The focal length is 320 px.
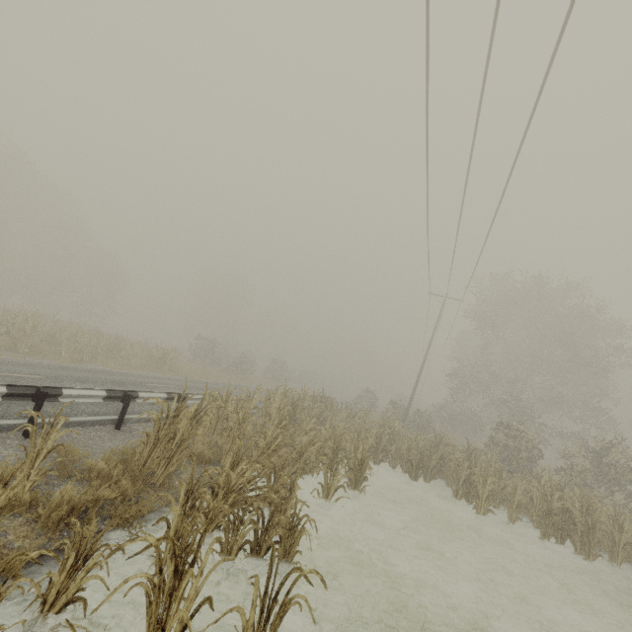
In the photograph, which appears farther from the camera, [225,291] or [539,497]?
[225,291]

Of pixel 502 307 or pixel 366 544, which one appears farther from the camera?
pixel 502 307

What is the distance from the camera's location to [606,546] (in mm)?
8781

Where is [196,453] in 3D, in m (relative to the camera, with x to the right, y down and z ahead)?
(-2.73, 3.14, 7.20)

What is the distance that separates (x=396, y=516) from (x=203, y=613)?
6.83 metres

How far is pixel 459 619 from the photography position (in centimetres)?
561

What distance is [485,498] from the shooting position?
403 inches

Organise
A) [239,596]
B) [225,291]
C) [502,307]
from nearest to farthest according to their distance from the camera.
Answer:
[239,596], [502,307], [225,291]

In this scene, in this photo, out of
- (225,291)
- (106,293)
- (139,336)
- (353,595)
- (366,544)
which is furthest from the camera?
(139,336)

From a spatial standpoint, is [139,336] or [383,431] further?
[139,336]

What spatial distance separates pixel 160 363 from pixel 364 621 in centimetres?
2081

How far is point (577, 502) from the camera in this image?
9.34m

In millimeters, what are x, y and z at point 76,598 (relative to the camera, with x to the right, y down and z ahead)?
(-2310, 2730, 3049)

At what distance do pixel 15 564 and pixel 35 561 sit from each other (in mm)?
1191

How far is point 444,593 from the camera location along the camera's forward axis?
247 inches

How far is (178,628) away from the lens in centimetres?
273

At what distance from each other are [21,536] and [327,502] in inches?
232

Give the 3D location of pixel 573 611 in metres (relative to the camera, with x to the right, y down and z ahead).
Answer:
(5.52, 6.35, 6.78)
